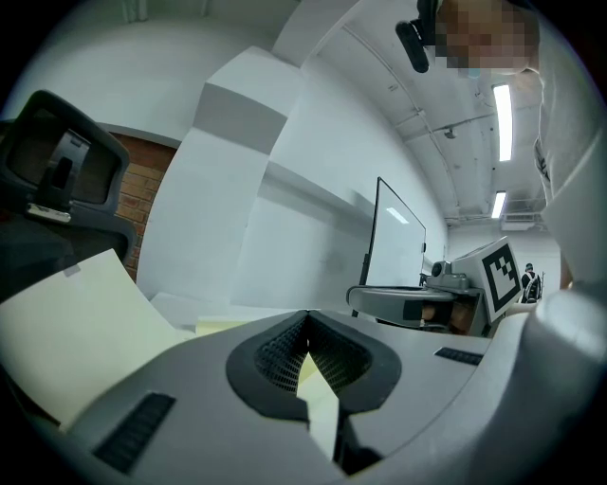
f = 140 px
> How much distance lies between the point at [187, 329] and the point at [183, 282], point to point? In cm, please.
Around 24.1 cm.
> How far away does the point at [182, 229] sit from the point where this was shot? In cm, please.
45.8 cm from the camera.
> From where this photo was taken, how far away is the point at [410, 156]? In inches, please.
Close to 71.2 in.
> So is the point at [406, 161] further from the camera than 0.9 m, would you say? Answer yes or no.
yes
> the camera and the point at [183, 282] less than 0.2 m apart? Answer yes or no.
no
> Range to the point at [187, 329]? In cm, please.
29.0 cm, roughly.
